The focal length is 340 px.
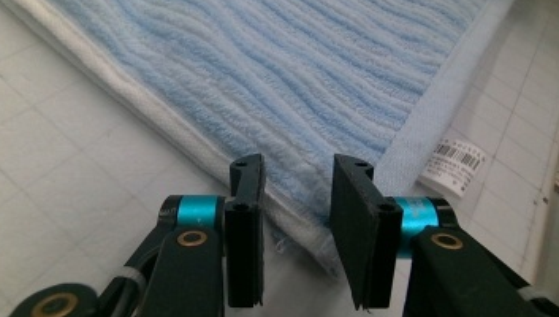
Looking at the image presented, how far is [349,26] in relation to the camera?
0.178 metres

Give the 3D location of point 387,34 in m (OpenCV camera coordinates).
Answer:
(0.056, -0.065, 0.183)

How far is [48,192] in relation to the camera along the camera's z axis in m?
0.098

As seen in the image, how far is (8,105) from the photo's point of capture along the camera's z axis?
0.357 ft

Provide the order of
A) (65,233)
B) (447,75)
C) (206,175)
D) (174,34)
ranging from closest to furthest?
1. (65,233)
2. (206,175)
3. (174,34)
4. (447,75)

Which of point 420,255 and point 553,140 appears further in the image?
point 553,140

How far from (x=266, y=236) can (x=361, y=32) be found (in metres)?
0.121

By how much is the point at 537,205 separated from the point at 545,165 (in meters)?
0.028

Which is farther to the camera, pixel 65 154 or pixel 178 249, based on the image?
pixel 65 154

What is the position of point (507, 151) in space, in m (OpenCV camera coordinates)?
(0.106, -0.003, 0.164)

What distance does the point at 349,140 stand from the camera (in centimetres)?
13.4

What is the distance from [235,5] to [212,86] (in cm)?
5.5

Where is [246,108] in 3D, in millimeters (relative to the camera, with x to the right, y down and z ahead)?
(-13, -19, 130)

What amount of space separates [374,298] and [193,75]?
101 millimetres

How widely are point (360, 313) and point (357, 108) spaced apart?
8.1 centimetres

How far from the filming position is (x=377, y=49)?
17.4 cm

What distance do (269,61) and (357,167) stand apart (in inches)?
3.04

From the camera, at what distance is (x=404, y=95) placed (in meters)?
0.161

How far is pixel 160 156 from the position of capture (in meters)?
0.114

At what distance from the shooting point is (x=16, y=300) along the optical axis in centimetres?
8.2

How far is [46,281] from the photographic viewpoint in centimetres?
8.6

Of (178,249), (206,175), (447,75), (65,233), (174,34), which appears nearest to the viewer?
(178,249)

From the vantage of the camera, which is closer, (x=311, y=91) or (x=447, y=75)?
(x=311, y=91)
